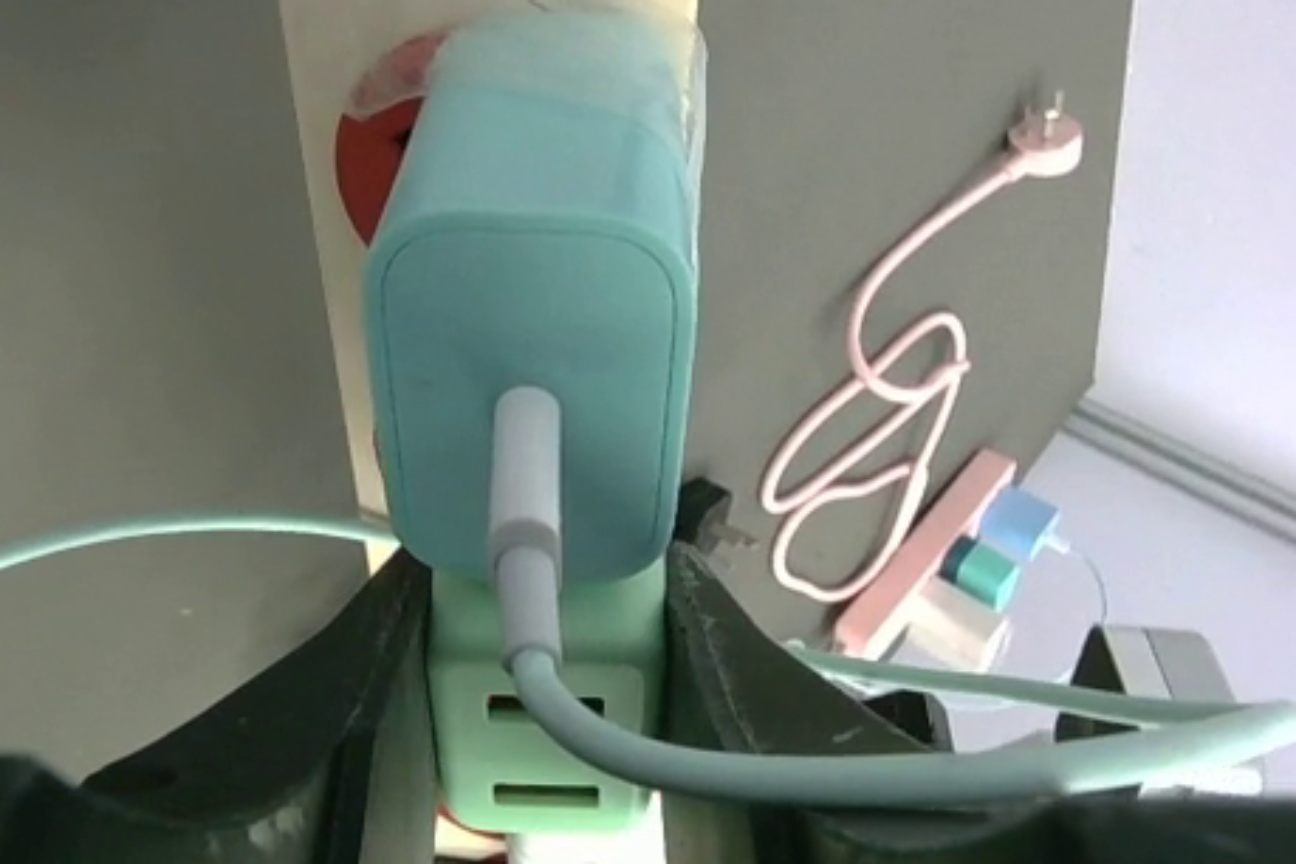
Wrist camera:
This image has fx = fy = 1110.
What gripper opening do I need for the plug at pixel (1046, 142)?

3.8 cm

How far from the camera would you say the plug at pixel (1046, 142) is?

57.2 cm

